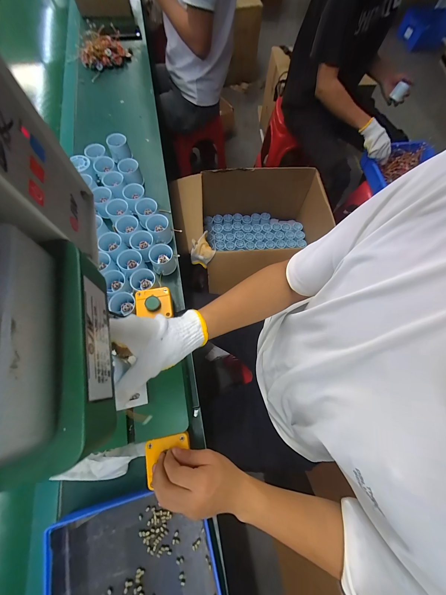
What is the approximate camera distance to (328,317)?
0.30m

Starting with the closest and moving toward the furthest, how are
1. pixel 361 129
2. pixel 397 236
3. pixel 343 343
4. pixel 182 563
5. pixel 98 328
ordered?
pixel 98 328
pixel 397 236
pixel 343 343
pixel 182 563
pixel 361 129

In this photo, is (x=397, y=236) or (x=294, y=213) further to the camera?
(x=294, y=213)

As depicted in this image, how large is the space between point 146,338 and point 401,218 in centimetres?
30.4

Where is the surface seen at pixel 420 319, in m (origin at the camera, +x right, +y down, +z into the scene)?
(0.171, 0.019, 0.195)

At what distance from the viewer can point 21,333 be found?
10.4 cm

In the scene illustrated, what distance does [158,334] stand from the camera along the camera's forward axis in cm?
29.3

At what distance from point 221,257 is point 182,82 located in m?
0.91

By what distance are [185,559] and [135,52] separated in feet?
4.87

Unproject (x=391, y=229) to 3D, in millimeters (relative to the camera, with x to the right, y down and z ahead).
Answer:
(168, -68, 225)

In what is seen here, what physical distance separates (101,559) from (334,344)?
0.49m

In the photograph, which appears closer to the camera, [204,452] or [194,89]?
[204,452]

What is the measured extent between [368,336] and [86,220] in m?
0.30

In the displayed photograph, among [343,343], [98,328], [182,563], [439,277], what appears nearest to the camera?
[98,328]

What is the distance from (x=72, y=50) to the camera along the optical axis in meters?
0.86

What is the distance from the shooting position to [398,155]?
107.3 centimetres

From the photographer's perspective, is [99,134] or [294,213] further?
[294,213]

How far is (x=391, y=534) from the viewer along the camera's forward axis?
22.0 centimetres

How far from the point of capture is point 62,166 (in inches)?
7.19

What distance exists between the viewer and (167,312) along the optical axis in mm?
439

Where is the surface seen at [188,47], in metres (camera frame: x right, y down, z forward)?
(-0.146, -1.045, 0.944)

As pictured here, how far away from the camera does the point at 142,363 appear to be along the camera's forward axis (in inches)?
10.97

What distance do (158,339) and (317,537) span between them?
360mm
